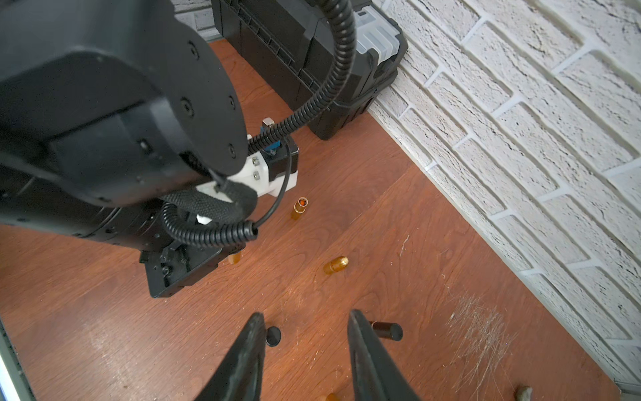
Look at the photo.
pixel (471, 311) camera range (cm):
44
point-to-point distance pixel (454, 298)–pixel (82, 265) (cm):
61
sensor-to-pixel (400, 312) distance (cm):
40
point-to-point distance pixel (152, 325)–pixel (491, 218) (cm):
67
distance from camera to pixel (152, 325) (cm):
30
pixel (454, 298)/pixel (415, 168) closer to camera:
pixel (454, 298)
